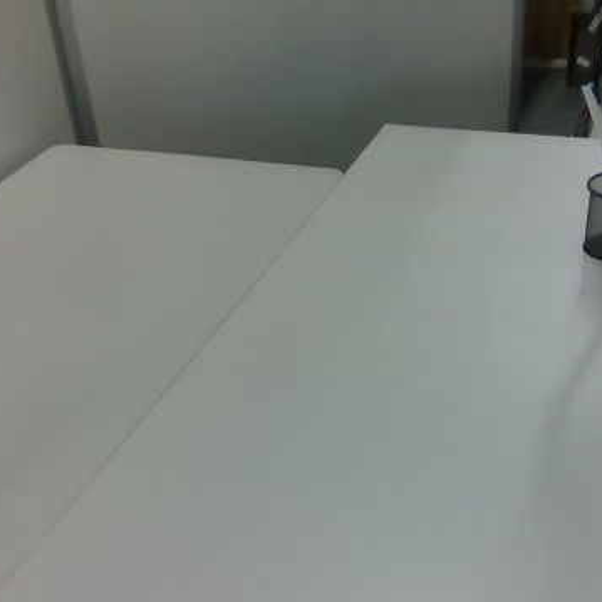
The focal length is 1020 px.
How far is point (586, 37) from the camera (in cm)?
124.0
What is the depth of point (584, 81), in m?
1.328
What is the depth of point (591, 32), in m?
1.237
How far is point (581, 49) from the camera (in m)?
1.266
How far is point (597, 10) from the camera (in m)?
1.237
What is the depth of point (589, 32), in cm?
123.7
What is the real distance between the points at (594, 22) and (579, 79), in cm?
9.3
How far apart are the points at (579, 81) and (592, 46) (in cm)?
8.0
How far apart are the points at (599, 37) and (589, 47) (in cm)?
2.5
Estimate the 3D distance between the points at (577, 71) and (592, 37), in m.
0.082
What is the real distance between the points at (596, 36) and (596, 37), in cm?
0.2
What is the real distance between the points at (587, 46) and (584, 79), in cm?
7.2
